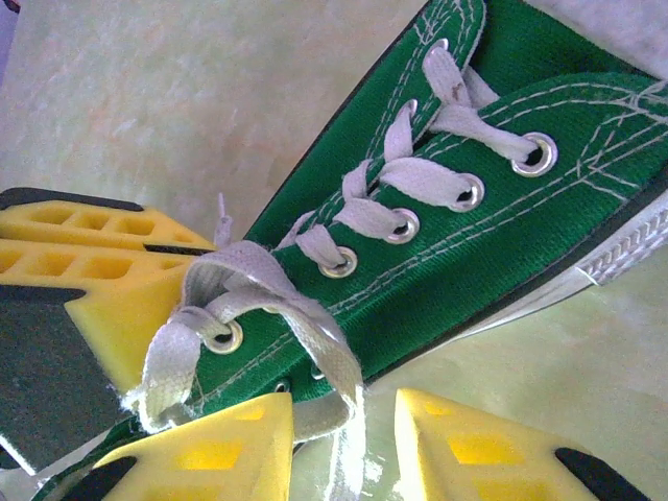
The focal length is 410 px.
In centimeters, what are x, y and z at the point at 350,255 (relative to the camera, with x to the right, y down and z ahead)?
(0.3, 0.1, 9.7)

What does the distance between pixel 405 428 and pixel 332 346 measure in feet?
0.075

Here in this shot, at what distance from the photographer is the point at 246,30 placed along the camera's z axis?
21.1 centimetres

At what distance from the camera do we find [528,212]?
0.088 meters

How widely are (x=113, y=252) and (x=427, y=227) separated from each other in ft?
0.266

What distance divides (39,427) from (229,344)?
2.02 inches

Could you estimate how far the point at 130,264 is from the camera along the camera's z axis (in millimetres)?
104

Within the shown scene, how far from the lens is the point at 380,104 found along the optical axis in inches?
4.78

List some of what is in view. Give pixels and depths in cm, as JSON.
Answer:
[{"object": "top eyelet", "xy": [221, 336], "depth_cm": 10.0}]

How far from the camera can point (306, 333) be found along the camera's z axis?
91 mm

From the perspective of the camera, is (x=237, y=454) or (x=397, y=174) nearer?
(x=237, y=454)

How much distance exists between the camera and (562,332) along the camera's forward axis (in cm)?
11.1

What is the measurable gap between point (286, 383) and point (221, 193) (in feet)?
0.400

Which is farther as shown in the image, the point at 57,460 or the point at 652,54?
the point at 57,460

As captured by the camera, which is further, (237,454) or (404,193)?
(404,193)

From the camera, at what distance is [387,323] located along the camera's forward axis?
10.2 centimetres

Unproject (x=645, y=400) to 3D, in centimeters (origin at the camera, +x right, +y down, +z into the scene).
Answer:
(7.6, 3.6, 9.8)

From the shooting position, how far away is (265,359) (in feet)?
0.335
